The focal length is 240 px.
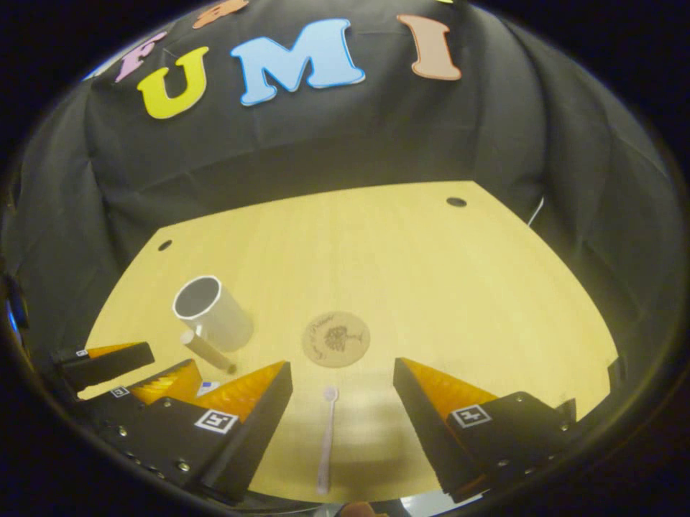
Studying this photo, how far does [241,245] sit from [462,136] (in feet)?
2.24

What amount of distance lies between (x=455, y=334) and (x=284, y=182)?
0.64 m

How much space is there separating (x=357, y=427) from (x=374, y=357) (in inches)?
4.12

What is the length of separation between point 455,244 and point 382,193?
0.966 ft

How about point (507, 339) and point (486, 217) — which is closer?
point (507, 339)

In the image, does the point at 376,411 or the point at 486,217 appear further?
the point at 486,217

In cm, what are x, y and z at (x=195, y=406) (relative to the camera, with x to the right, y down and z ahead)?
(-6.3, 7.0, 6.2)

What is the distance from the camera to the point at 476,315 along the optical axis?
284mm

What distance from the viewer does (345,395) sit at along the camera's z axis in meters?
0.22

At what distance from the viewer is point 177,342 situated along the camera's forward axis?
0.30 meters

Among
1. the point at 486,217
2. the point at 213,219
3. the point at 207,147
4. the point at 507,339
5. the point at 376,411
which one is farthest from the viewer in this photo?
the point at 213,219

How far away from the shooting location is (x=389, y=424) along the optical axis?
0.19 m

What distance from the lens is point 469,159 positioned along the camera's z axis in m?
0.55

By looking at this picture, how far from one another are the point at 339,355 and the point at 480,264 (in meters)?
0.29

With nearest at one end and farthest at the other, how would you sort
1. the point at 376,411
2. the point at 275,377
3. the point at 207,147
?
the point at 275,377 < the point at 376,411 < the point at 207,147

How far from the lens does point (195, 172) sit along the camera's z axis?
0.62m

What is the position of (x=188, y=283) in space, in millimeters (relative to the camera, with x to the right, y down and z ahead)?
(-214, 38, 262)

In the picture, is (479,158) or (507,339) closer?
(507,339)

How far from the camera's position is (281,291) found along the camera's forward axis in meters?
0.37

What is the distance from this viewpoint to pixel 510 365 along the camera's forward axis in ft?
0.69

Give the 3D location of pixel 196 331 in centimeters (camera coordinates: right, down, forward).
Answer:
(-17.8, 9.8, 22.2)

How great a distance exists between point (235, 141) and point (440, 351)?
0.77 metres

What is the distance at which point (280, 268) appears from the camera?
0.43 metres
